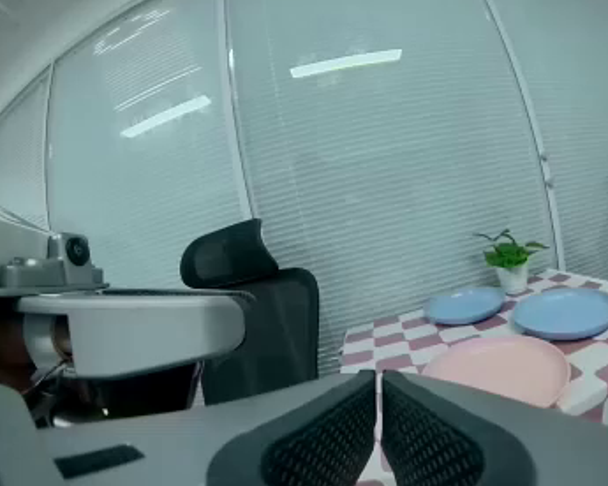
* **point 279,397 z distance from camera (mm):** 87
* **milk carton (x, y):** not in frame
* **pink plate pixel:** 499,367
